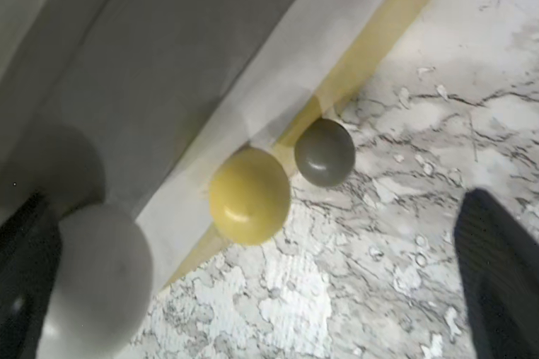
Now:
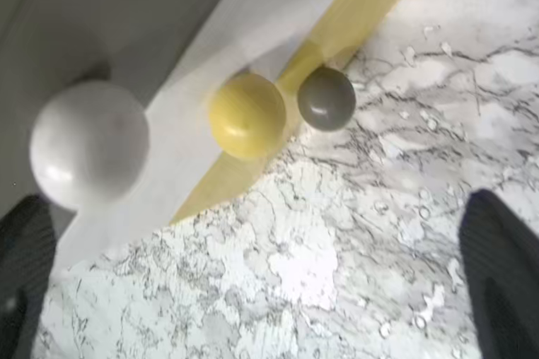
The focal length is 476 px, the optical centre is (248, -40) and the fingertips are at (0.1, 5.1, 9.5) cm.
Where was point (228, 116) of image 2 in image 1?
[231, 202]
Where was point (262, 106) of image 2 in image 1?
[267, 191]
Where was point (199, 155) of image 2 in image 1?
[192, 226]
